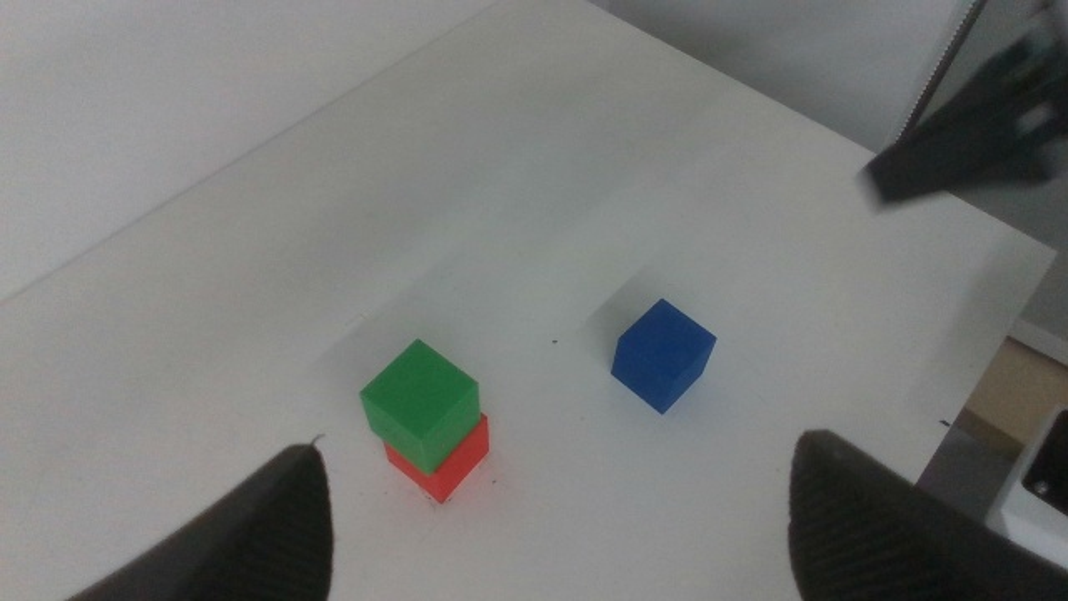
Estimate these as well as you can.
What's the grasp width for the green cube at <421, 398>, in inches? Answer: 2.6 in
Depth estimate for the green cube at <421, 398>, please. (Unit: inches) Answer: 17.4 in
